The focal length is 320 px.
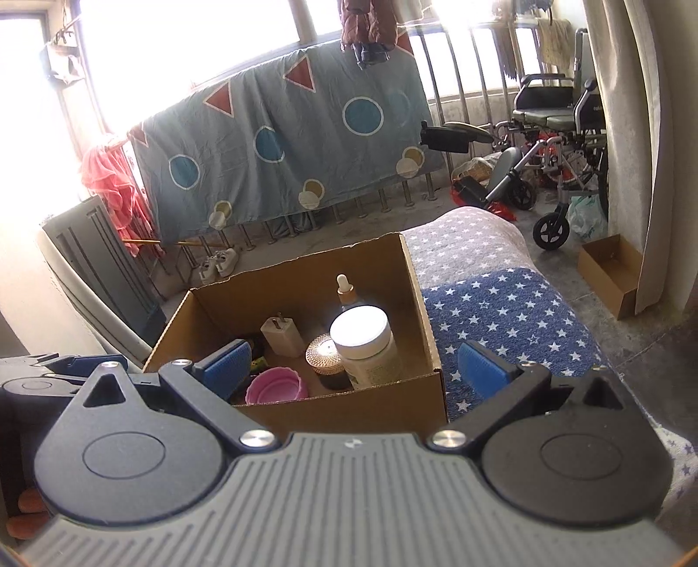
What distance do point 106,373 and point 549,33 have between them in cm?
228.1

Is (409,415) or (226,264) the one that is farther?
(226,264)

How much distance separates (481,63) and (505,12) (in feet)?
1.238

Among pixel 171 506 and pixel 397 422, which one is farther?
pixel 397 422

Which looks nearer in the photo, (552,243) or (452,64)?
(552,243)

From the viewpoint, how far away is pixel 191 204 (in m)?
1.834

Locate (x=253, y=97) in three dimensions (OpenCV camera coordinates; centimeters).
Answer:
(-55.2, -94.5, 154.9)

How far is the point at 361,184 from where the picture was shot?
6.066 feet

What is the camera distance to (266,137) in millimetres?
1660

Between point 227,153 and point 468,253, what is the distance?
1641 millimetres

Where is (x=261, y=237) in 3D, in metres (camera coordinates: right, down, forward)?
(-0.598, -0.213, 2.059)

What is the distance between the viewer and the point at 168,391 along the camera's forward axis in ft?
0.234

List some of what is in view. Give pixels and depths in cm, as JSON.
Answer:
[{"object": "star-patterned cloth", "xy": [502, 305], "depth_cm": 38.3}]

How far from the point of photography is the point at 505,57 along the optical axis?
1444 mm

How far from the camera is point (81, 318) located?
0.920m

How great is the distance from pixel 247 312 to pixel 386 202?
1.631 metres

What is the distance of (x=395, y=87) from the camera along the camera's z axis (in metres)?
1.556

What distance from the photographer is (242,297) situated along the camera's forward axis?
42.7 centimetres
